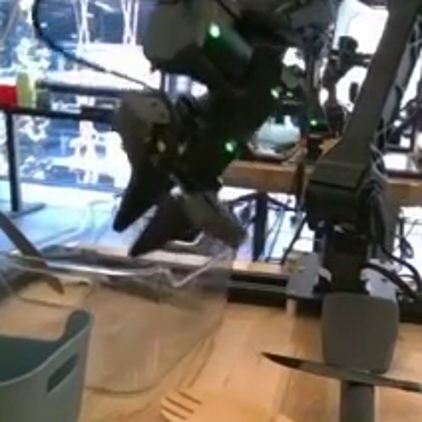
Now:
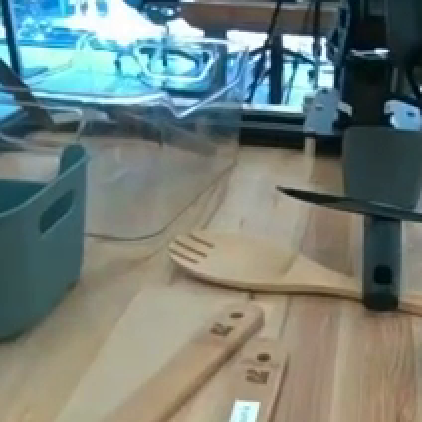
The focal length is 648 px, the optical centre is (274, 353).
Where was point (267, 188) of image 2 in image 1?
[251, 345]
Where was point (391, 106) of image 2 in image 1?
[366, 273]
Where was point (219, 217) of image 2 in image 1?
[206, 373]
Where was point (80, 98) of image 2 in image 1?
[89, 268]
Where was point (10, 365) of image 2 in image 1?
out of view
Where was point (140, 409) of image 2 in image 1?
out of view
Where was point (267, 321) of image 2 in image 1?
out of view
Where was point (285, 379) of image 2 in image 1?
out of view
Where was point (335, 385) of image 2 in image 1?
out of view
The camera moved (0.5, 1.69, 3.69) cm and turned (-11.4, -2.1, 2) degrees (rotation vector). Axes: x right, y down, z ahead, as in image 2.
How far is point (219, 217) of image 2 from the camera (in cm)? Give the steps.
Match in image 1: (206, 373)
Lens distortion: small
Corrected for the turn = (206, 373) rotated by (11.4, 2.1, -2) degrees = (228, 245)
Shift in y = 245 - 217 = 28 px
Pixels from centre = 245 - 353 = -108 px
Depth = (focal length · move down - pixels from centre · move ahead) / shift = (648 · 1.69 - (-108) · 3.69) / 28 = (1095.12 - (-398.52)) / 28 = 1493.64 / 28 = 53.3 cm
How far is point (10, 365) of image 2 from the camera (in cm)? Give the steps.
Match in image 1: out of view, so can't triangulate
Depth by eye ≈ 35.0 cm
